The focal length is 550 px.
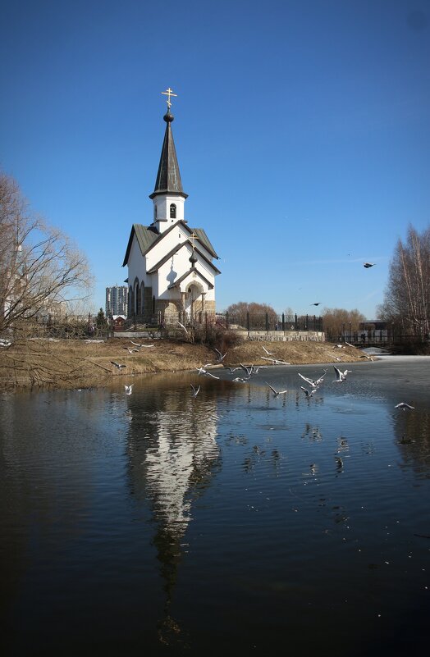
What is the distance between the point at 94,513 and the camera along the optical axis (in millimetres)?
8672

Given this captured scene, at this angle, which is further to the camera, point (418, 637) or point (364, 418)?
point (364, 418)

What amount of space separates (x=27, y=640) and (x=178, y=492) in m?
4.60

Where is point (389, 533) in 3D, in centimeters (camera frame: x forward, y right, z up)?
(765, 243, -286)

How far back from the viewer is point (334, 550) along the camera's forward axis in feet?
23.4

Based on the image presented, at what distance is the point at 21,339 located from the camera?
25203 mm

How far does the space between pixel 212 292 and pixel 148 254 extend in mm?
7736

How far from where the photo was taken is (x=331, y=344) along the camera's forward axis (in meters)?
53.8

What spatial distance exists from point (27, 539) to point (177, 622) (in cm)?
311

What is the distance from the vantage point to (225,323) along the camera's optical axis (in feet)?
164

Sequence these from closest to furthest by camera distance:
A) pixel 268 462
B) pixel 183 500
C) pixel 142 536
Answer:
1. pixel 142 536
2. pixel 183 500
3. pixel 268 462

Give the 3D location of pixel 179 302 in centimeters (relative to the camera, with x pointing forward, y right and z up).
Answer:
(5519, -359, 264)

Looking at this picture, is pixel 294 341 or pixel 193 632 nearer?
pixel 193 632

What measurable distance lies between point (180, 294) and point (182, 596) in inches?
1974

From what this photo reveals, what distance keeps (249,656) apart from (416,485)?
234 inches

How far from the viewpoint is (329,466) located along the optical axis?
37.1 ft

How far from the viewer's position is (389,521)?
8.16 meters

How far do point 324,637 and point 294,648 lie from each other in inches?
13.4

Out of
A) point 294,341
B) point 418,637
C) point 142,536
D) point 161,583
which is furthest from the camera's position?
point 294,341

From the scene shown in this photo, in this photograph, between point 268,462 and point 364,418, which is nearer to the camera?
point 268,462

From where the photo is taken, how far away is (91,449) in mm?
13383

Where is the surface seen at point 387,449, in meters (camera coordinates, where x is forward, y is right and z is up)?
(12.91, 4.07, -2.84)

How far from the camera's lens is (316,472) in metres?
10.8
